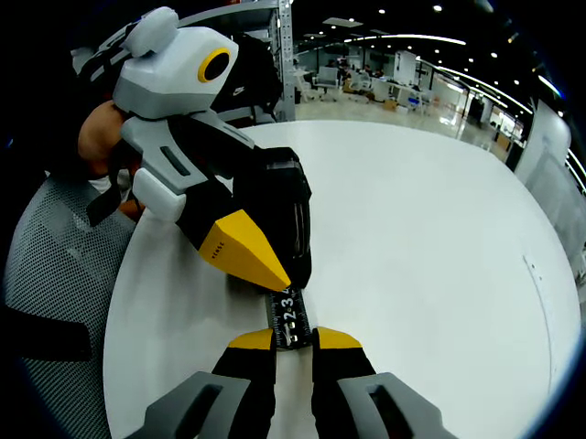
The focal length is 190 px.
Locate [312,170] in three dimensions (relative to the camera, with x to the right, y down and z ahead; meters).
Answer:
(0.023, -0.085, 0.259)

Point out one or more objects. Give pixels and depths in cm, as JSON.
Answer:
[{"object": "case", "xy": [279, 215], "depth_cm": 11.7}]

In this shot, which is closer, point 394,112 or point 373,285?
point 373,285

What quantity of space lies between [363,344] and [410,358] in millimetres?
42

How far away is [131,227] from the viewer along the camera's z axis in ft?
0.695

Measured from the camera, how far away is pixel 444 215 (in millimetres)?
188

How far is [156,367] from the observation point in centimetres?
9.9

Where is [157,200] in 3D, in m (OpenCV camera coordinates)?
(-0.065, -0.015, 0.074)

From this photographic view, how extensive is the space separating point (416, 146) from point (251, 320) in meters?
0.424

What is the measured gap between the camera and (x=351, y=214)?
19.4cm

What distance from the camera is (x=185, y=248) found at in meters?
0.180

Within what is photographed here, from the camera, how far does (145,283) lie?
15.0cm

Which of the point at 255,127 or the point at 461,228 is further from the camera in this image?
the point at 255,127

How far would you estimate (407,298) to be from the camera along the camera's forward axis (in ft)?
0.439

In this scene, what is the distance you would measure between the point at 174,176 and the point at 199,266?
4.33 inches

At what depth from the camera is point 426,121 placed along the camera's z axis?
8.895 ft

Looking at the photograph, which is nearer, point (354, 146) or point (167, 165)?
point (167, 165)

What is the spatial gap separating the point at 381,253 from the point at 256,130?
401mm
